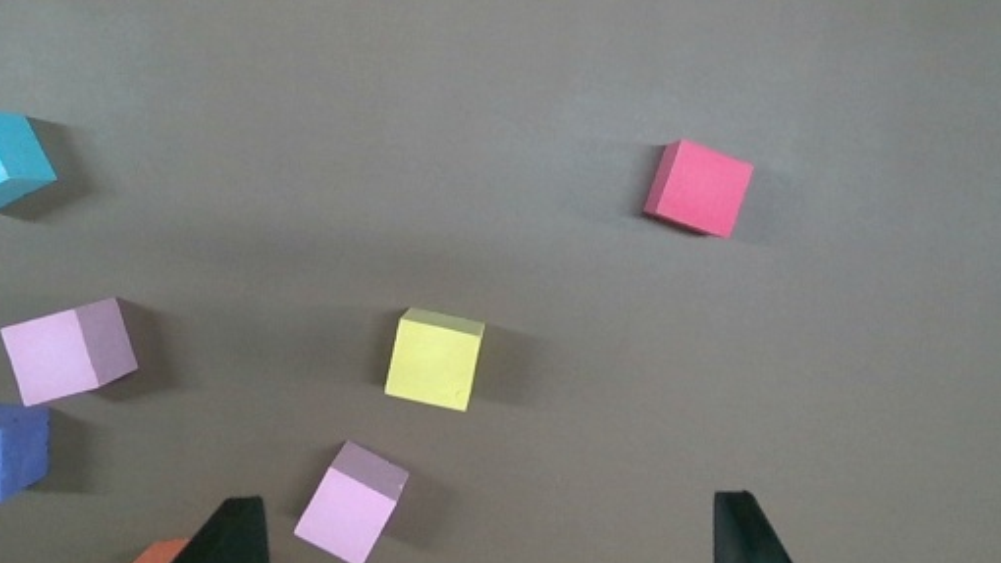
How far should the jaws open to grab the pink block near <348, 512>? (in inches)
about 2.2 inches
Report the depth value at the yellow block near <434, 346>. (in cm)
about 57.2 centimetres
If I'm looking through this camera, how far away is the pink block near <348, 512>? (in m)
about 0.575 metres
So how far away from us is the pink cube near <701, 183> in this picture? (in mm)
about 567 millimetres
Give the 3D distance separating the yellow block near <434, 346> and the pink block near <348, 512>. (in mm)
about 144 millimetres
